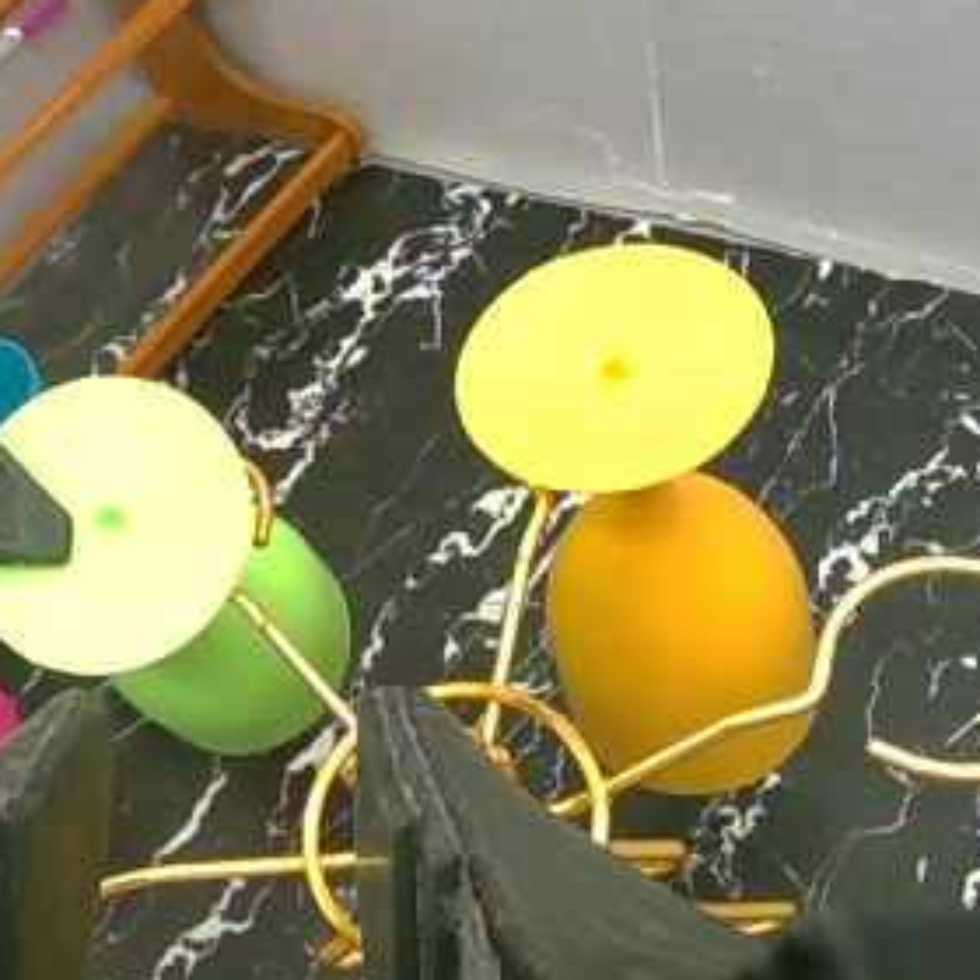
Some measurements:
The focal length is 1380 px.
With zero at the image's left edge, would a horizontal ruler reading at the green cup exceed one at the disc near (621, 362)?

no

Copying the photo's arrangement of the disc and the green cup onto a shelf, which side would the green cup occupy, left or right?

left

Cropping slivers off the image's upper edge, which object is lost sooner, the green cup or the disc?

the disc

